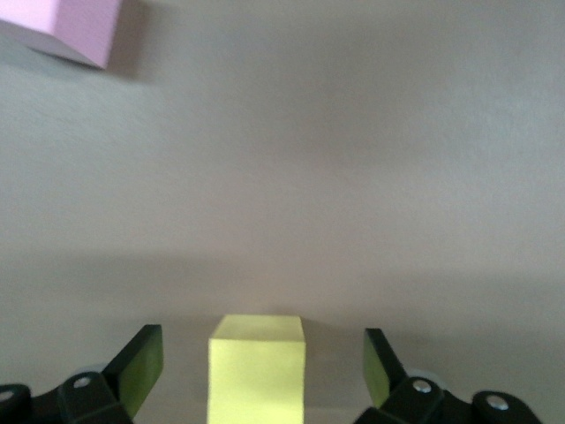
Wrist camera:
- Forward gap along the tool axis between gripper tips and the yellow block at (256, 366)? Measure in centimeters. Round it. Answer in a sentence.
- Ignoring sideways offset, the yellow block at (256, 366) is ahead of the fingertips along the tool axis by 4 cm.
